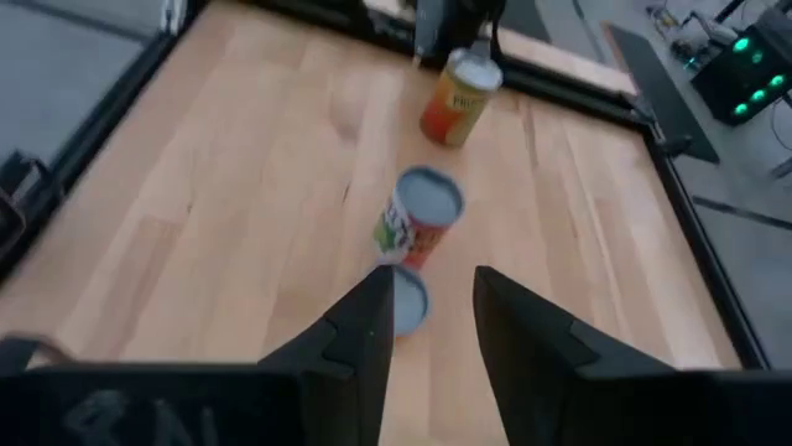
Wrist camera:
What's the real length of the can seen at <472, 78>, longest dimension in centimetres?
10.9 centimetres

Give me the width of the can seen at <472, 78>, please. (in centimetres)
6.0 centimetres

